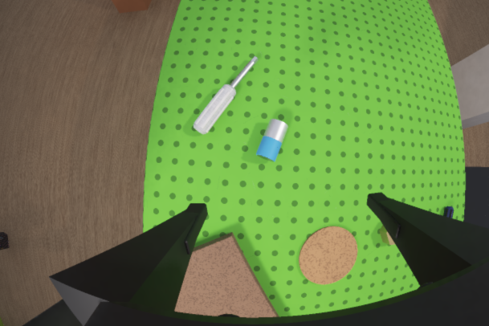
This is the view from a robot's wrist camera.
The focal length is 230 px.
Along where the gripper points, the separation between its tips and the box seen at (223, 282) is 103mm.
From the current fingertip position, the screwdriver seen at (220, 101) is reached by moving 68mm left, 48mm up and 188mm forward.
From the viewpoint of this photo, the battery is 279mm away.
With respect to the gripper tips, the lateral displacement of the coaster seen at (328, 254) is 77mm right.
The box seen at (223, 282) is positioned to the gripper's left.
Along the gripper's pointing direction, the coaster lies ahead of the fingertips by 145mm.
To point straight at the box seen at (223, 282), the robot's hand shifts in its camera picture down.
